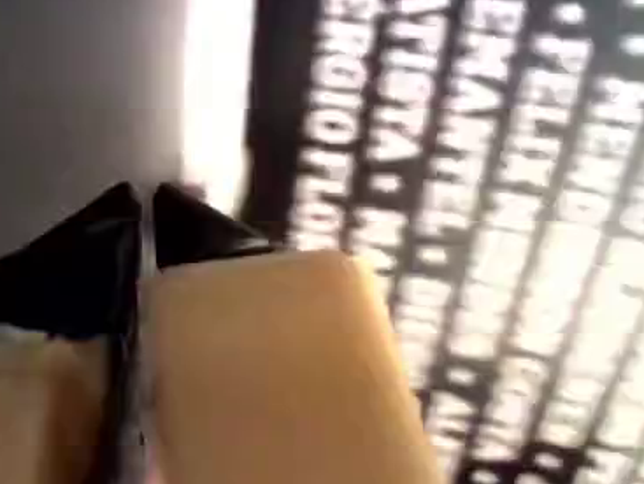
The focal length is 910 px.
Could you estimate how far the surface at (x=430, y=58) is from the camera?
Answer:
0.590 meters
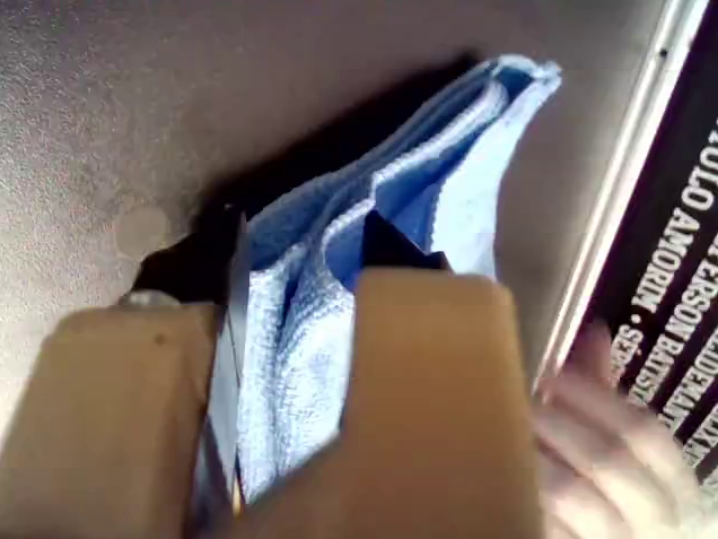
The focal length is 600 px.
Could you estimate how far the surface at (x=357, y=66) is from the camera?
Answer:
0.240 meters
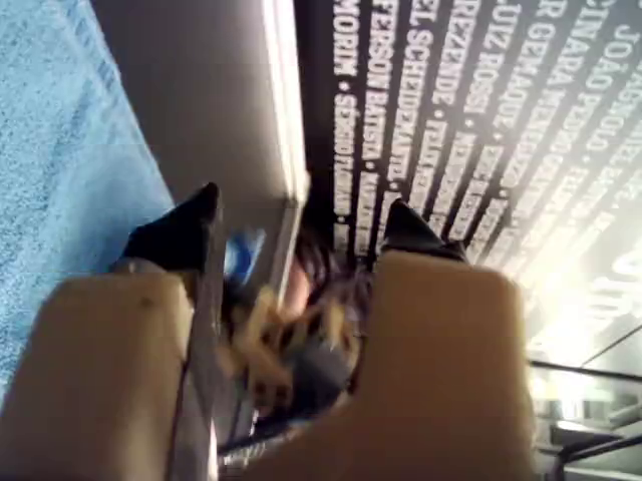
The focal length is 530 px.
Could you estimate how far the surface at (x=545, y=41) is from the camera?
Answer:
0.594 meters
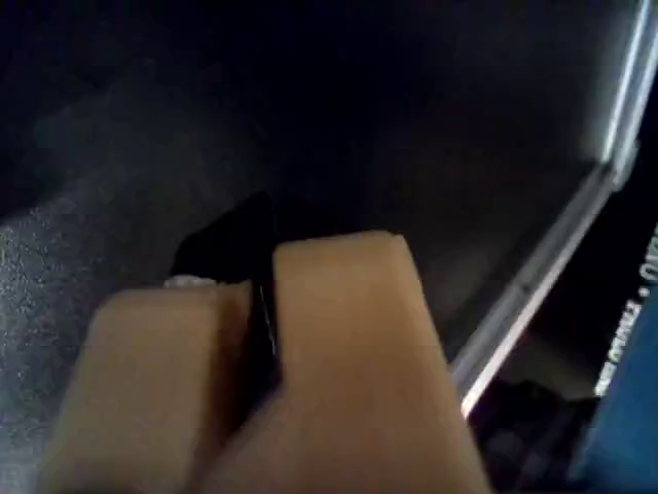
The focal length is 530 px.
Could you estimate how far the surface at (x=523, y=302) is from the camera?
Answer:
0.348 meters
